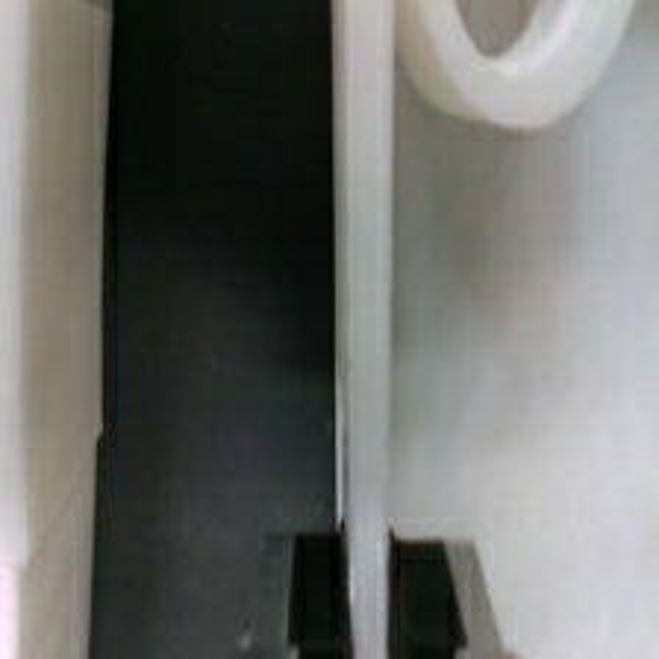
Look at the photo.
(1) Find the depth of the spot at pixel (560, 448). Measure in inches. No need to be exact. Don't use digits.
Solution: Three inches.
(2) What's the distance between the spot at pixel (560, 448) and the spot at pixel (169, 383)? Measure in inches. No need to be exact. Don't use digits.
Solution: Three inches.
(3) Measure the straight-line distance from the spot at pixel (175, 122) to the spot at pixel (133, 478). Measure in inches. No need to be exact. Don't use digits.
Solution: Two inches.
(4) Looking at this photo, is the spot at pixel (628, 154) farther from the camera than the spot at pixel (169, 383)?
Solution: Nope.
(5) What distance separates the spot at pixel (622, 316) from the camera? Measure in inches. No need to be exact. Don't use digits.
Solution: Three inches.
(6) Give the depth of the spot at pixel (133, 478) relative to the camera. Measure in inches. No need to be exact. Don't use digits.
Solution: Four inches.
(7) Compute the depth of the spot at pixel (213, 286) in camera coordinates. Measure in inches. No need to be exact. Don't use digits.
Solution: Four inches.
